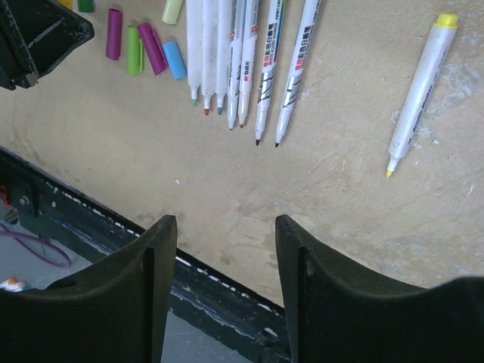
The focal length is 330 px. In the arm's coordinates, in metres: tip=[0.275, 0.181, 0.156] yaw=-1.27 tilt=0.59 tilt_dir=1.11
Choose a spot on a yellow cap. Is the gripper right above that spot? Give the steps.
Yellow cap: pixel (448, 19)
Where the gripper would land: (304, 128)
Gap right in the image ≈ 0.079 m
Gap up in the image ≈ 0.081 m
Image right, in the arm's axes = (cos(yaw), sin(yaw)) = (cos(-1.27), sin(-1.27)) = (0.296, -0.955)
Image up, in the arm's axes = (-sin(yaw), cos(yaw)) = (0.955, 0.296)
Move = gap right × image right + gap up × image up = 0.079 × (0.296, -0.955) + 0.081 × (0.955, 0.296) = (0.101, -0.051) m
Goal = tip + move = (0.275, 0.181) + (0.101, -0.051) = (0.376, 0.130) m
Distance to move = √(0.101² + (-0.051)²) = 0.113 m
Lined up (within 0.02 m)? 0.113 ≥ 0.02, so no
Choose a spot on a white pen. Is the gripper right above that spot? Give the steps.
White pen: pixel (308, 18)
Where the gripper would land: (304, 128)
Gap right in the image ≈ -0.002 m
Gap up in the image ≈ 0.080 m
Image right, in the arm's axes = (cos(yaw), sin(yaw)) = (cos(-1.27), sin(-1.27)) = (0.296, -0.955)
Image up, in the arm's axes = (-sin(yaw), cos(yaw)) = (0.955, 0.296)
Move = gap right × image right + gap up × image up = -0.002 × (0.296, -0.955) + 0.080 × (0.955, 0.296) = (0.076, 0.026) m
Goal = tip + move = (0.275, 0.181) + (0.076, 0.026) = (0.351, 0.207) m
Distance to move = √(0.076² + 0.026²) = 0.080 m
Lined up (within 0.02 m)? 0.080 ≥ 0.02, so no
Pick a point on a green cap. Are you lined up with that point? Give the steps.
Green cap: pixel (134, 44)
Where the gripper would land: (304, 128)
Gap right in the image ≈ -0.154 m
Gap up in the image ≈ 0.058 m
Image right, in the arm's axes = (cos(yaw), sin(yaw)) = (cos(-1.27), sin(-1.27)) = (0.296, -0.955)
Image up, in the arm's axes = (-sin(yaw), cos(yaw)) = (0.955, 0.296)
Move = gap right × image right + gap up × image up = -0.154 × (0.296, -0.955) + 0.058 × (0.955, 0.296) = (0.010, 0.164) m
Goal = tip + move = (0.275, 0.181) + (0.010, 0.164) = (0.285, 0.345) m
Distance to move = √(0.010² + 0.164²) = 0.164 m
Lined up (within 0.02 m)? 0.164 ≥ 0.02, so no
